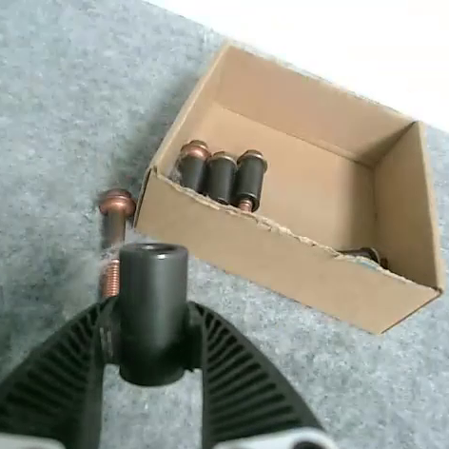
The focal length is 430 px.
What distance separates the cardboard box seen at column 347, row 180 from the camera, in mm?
328
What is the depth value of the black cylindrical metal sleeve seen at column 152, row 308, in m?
0.106
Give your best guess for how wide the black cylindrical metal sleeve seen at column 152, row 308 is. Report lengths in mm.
18
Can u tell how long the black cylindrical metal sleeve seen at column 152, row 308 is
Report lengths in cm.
3.6
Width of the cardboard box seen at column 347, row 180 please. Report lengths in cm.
15.4
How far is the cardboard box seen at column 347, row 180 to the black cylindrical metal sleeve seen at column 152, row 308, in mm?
266
